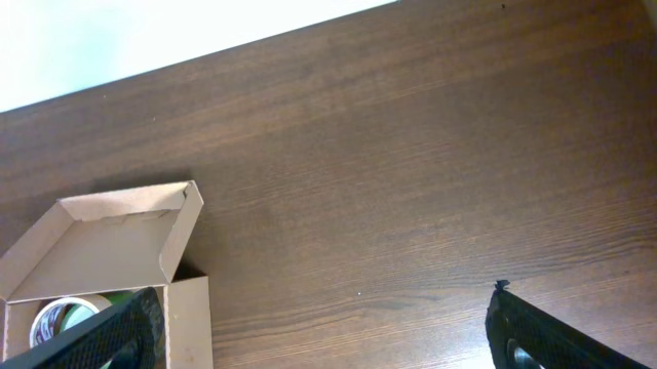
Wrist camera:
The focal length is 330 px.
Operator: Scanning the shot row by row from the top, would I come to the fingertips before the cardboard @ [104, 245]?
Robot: No.
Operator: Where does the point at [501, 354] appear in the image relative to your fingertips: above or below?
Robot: The point at [501, 354] appears below the fingertips in the image.
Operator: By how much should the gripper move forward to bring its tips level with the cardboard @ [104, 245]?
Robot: The axial distance from the jaws to the cardboard @ [104, 245] is 11.1 inches.
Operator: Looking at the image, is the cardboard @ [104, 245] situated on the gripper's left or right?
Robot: The side of the gripper that the cardboard @ [104, 245] is on is the left.
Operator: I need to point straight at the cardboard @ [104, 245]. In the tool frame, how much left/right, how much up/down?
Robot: To line the gripper up with the cardboard @ [104, 245] in its own frame, it should move 11.4 inches to the left and 7.1 inches down.
